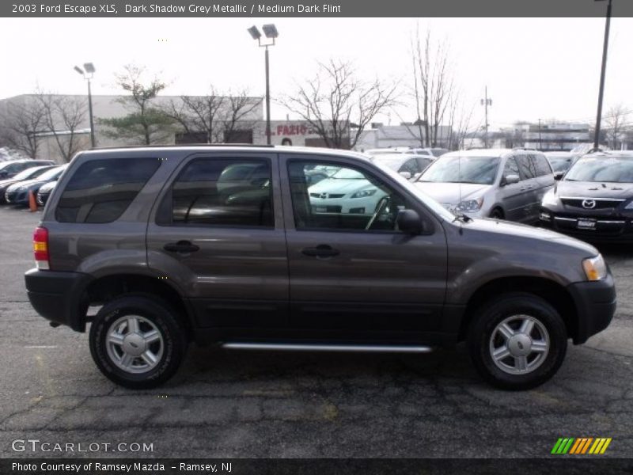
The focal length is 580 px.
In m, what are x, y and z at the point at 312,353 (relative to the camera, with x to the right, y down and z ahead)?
(-0.03, 1.04, 5.24)

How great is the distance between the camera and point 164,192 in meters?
4.42

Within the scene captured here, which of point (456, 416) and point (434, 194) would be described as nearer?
point (456, 416)

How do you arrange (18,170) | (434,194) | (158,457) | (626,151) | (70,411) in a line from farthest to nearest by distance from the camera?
(18,170) → (626,151) → (434,194) → (70,411) → (158,457)

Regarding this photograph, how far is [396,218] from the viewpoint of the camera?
4.29 meters

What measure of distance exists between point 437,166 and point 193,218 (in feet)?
25.0

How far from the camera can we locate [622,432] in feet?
12.2

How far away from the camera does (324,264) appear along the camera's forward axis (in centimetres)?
428

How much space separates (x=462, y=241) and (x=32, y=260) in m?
8.26

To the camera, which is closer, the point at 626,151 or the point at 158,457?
the point at 158,457

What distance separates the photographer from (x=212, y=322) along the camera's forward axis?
443 cm

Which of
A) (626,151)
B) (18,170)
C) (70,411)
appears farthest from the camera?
(18,170)

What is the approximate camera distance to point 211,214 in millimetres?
4406

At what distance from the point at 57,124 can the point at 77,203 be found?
1662 inches

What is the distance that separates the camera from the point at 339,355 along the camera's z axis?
5.16 metres

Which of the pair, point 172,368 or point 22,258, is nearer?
point 172,368

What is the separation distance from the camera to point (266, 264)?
4.30 metres

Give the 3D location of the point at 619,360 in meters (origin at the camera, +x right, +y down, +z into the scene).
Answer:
(2.59, 1.05, 5.01)

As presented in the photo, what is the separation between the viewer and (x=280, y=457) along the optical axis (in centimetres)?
346

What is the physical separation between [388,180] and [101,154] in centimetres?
223

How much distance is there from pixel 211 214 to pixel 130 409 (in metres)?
1.51

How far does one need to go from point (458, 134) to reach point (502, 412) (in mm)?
25339

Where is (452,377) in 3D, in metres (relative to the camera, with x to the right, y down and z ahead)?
(1.09, 1.12, 4.68)
